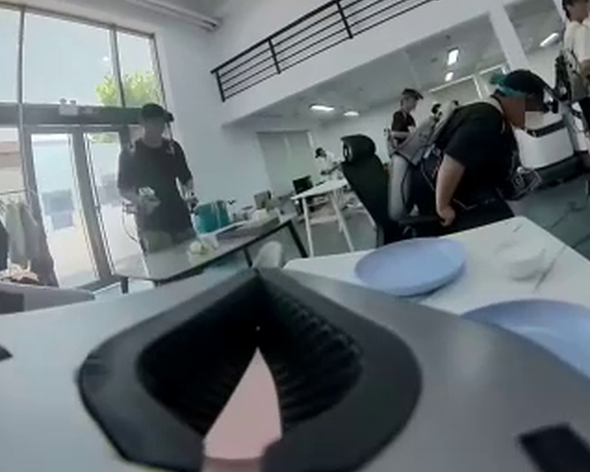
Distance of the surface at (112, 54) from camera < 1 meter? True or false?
false
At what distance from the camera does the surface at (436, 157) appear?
about 1.25 meters
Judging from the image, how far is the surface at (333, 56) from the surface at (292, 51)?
about 0.89 meters
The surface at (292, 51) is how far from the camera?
about 4.33 meters
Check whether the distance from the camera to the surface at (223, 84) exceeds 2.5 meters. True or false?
true
